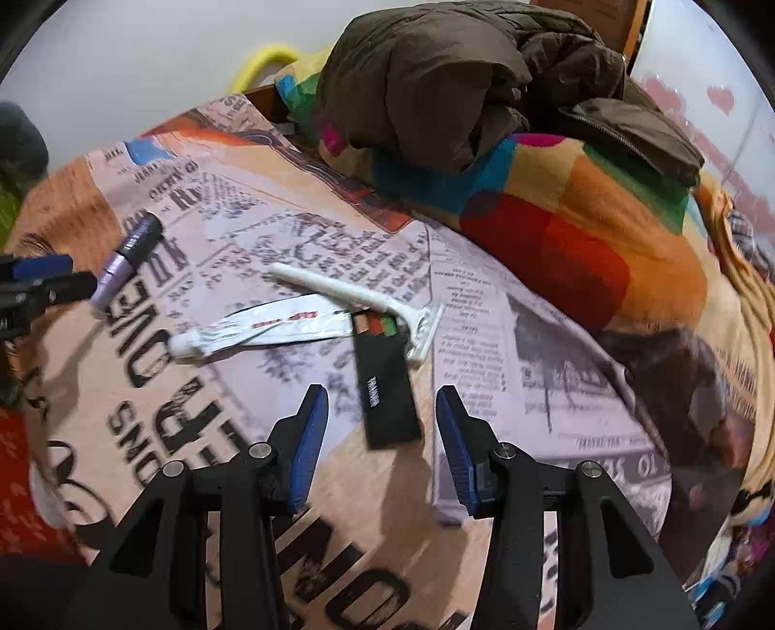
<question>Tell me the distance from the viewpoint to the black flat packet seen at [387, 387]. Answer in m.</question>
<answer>0.143 m</answer>
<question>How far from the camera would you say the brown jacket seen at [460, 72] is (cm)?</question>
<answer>13.6 cm</answer>
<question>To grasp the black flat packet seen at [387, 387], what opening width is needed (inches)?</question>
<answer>1.0 in</answer>
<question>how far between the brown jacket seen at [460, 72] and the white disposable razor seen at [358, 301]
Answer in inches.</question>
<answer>6.4 in</answer>
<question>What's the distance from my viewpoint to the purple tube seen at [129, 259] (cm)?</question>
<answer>16.1 cm</answer>
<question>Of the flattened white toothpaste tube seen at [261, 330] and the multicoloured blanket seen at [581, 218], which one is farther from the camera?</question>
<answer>The multicoloured blanket</answer>
